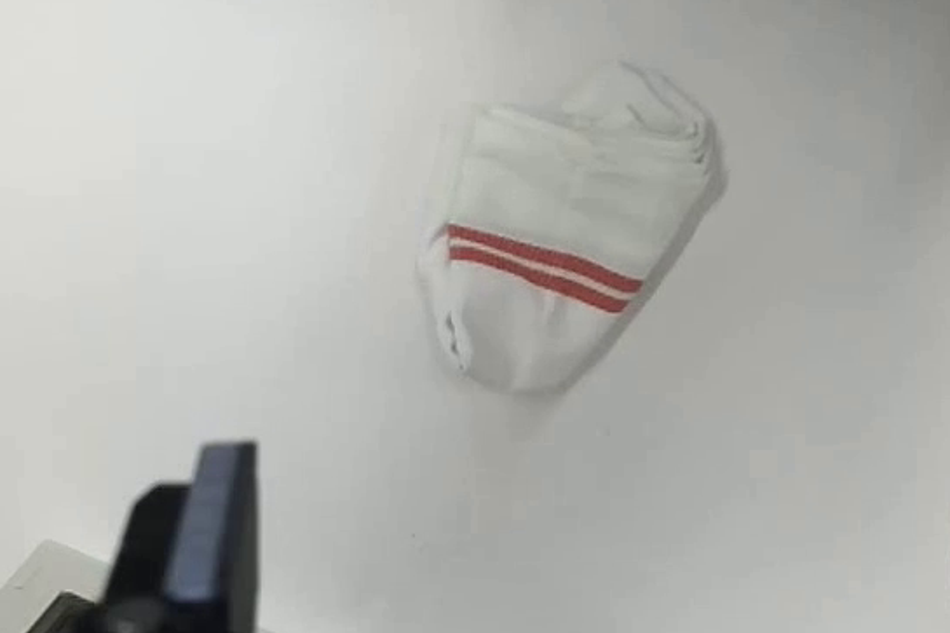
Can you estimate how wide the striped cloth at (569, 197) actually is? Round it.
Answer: 15 centimeters.
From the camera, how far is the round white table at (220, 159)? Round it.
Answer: 87 centimeters.
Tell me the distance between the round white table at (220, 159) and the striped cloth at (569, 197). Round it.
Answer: 24 centimeters.
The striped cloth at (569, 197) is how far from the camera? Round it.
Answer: 79 centimeters.
